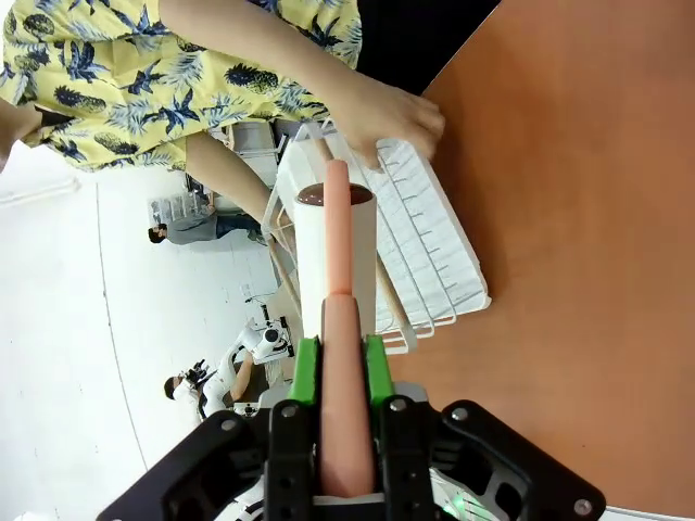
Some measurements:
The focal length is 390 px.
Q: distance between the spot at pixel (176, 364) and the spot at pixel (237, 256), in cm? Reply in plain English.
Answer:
About 182 cm, straight-line.
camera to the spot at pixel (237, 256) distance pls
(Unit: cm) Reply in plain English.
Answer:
About 571 cm from the camera.
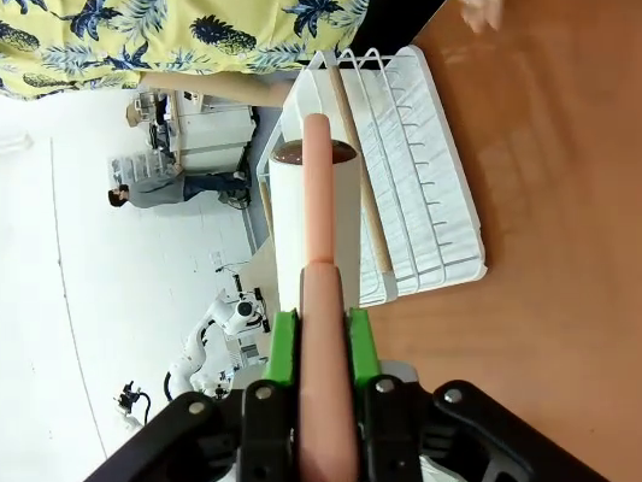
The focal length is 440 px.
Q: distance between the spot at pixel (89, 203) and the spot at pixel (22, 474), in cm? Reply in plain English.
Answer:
About 367 cm, straight-line.
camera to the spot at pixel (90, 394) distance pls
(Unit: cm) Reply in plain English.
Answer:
About 465 cm from the camera.
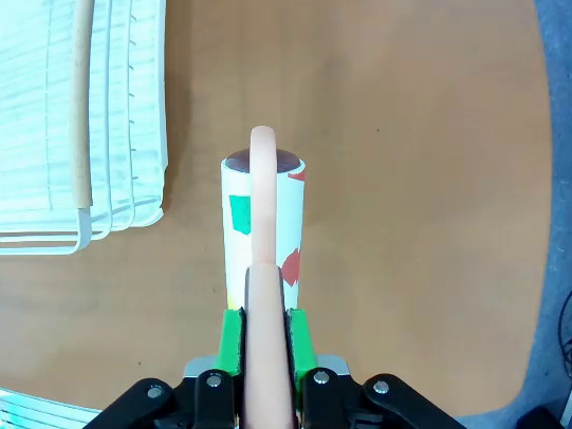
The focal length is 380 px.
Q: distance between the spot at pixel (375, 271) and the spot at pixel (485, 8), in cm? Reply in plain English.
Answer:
About 29 cm, straight-line.
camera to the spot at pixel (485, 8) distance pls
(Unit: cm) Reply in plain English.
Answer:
About 31 cm from the camera.
